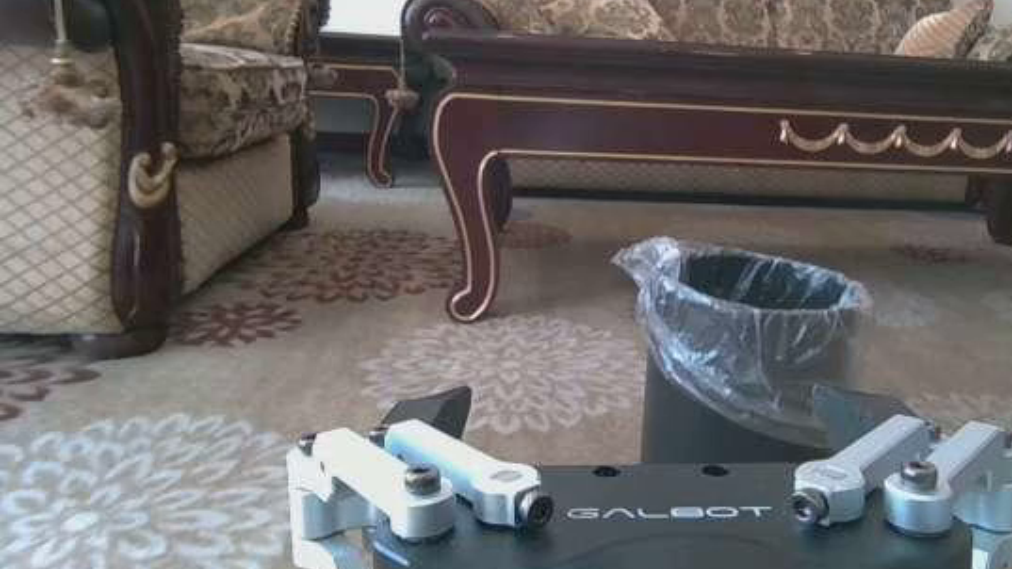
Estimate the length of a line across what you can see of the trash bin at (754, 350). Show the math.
Physical span ~ 19.9 cm
Opposite edges: (649, 350), (852, 350)
Span in pixels = 852 - 649 = 203 px
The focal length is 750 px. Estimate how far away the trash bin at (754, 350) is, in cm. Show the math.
Depth = focal length * physical span / span in pixels = 750 * 19.9 / 203 = 73.5 cm
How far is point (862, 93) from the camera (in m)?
1.324
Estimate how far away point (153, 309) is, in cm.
112.6
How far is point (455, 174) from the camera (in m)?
1.283
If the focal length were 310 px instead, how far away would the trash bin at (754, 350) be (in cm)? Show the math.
Depth = focal length * physical span / span in pixels = 310 * 19.9 / 203 = 30.4 cm
